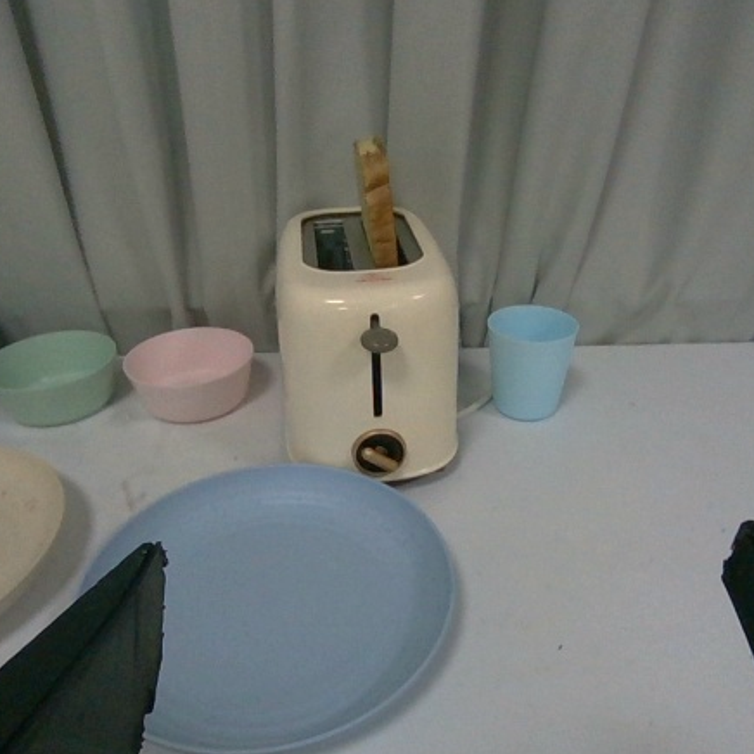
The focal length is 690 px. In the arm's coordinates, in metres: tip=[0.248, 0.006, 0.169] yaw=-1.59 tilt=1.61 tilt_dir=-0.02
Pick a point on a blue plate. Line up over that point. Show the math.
Blue plate: pixel (284, 600)
Going straight down, the gripper lands: below the picture
Gap right in the picture ≈ -0.065 m
Gap up in the picture ≈ 0.241 m
Picture right, in the arm's axes = (cos(yaw), sin(yaw)) = (cos(-1.59), sin(-1.59)) = (-0.019, -1.000)
Picture up, in the arm's axes = (-sin(yaw), cos(yaw)) = (1.000, -0.019)
Move = gap right × picture right + gap up × picture up = -0.065 × (-0.019, -1.000) + 0.241 × (1.000, -0.019) = (0.242, 0.060) m
Goal = tip + move = (0.248, 0.006) + (0.242, 0.060) = (0.490, 0.066) m
Length of the move = √(0.242² + 0.060²) = 0.249 m
Lined up to begin with (within 0.02 m)? 0.249 ≥ 0.02, so no
